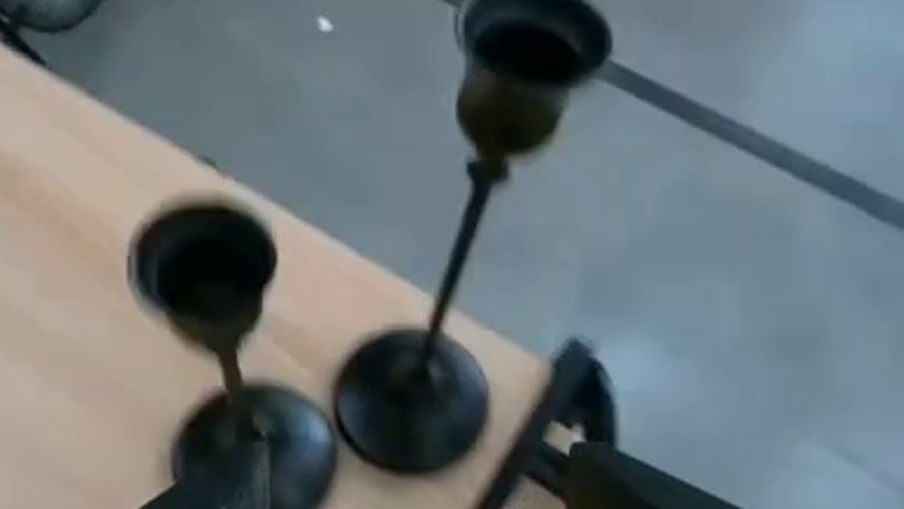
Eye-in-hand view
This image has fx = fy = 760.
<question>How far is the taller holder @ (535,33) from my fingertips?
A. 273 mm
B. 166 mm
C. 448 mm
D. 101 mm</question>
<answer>D.</answer>
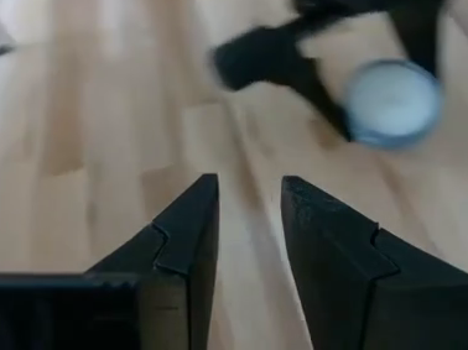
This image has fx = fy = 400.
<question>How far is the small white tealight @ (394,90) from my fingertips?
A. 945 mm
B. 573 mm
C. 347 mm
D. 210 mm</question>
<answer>D.</answer>
